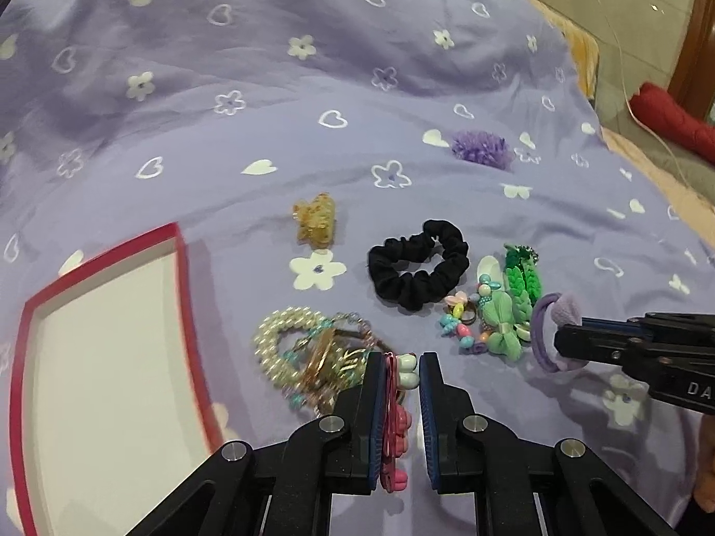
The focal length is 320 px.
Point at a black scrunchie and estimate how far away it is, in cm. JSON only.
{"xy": [419, 265], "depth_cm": 25.9}
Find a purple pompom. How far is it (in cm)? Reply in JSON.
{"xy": [481, 148], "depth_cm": 37.4}
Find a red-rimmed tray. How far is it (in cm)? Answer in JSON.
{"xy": [180, 257], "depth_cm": 20.6}
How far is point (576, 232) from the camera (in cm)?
32.5
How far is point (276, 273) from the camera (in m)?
0.235
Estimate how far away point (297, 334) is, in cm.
20.6
